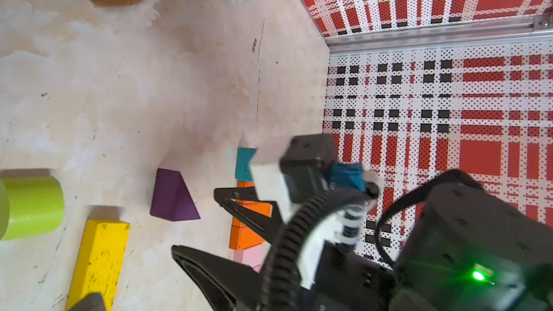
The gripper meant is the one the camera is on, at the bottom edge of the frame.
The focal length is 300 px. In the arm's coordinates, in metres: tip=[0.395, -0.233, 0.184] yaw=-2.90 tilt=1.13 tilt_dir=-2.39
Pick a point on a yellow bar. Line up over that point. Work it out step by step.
Yellow bar: at (96, 269)
Going straight down, the gripper lands at: (15, 236)
Gap right in the image ~ 0.050 m
Gap up in the image ~ -0.037 m
Image right, in the arm's axes = (cos(yaw), sin(yaw)) = (cos(-2.90), sin(-2.90)) = (-0.971, -0.239)
Image up, in the arm's axes = (-sin(yaw), cos(yaw)) = (0.239, -0.971)
Move = gap right * image right + gap up * image up = 0.050 * (-0.971, -0.239) + (-0.037) * (0.239, -0.971) = (-0.057, 0.024) m
Target = tip + move = (0.395, -0.233) + (-0.057, 0.024) = (0.338, -0.209) m
Distance to move = sqrt((-0.057)**2 + 0.024**2) = 0.062 m
Lined up already (within 0.02 m)? 0.062 >= 0.02, so no
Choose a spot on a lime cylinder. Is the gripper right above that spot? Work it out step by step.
Lime cylinder: at (29, 198)
Going straight down, the gripper lands at: (15, 236)
Gap right in the image ~ 0.006 m
Gap up in the image ~ 0.019 m
Image right, in the arm's axes = (cos(yaw), sin(yaw)) = (cos(-2.90), sin(-2.90)) = (-0.971, -0.239)
Image up, in the arm's axes = (-sin(yaw), cos(yaw)) = (0.239, -0.971)
Move = gap right * image right + gap up * image up = 0.006 * (-0.971, -0.239) + 0.019 * (0.239, -0.971) = (-0.001, -0.020) m
Target = tip + move = (0.395, -0.233) + (-0.001, -0.020) = (0.394, -0.253) m
Distance to move = sqrt((-0.001)**2 + (-0.020)**2) = 0.02002 m
Lined up (within 0.02 m)? 0.02002 >= 0.02, so no
